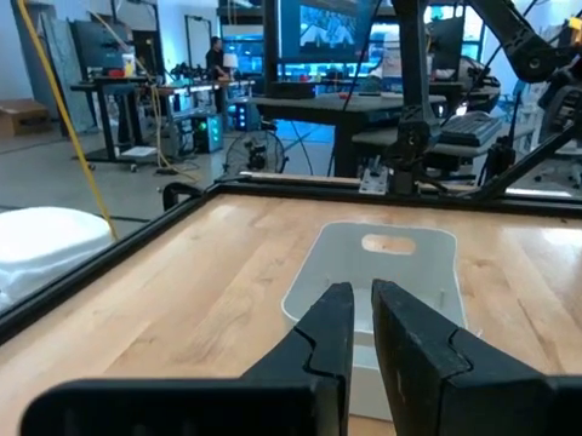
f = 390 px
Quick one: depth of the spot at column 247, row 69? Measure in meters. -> 4.570 meters
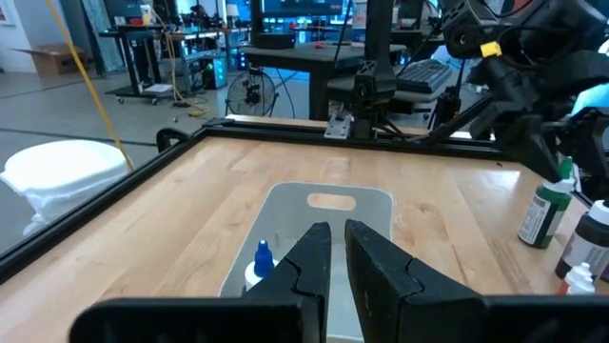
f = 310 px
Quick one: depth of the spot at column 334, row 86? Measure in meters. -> 1.017 meters
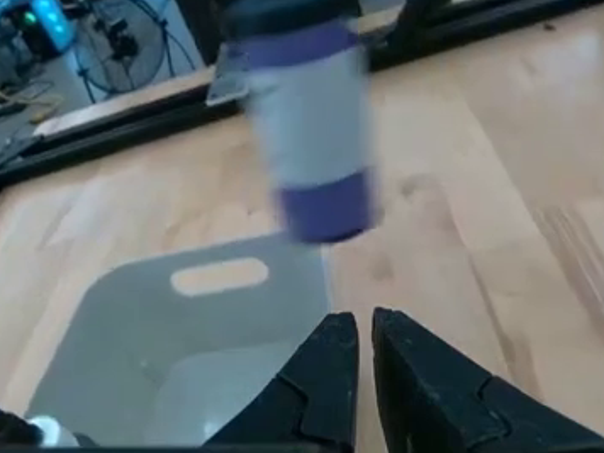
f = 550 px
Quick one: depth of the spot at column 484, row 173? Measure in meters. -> 0.400 meters
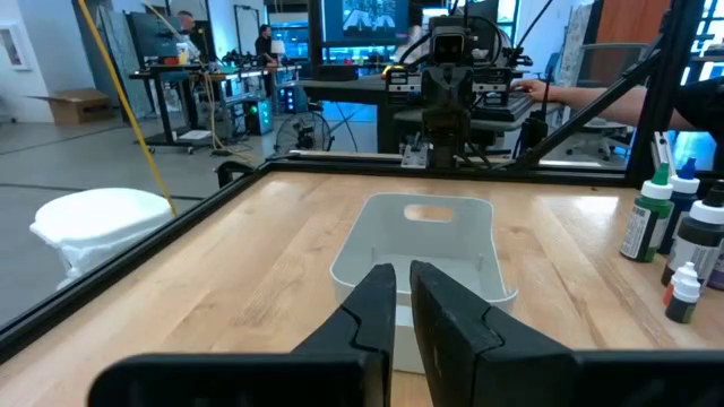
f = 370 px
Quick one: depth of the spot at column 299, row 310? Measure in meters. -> 0.368 meters
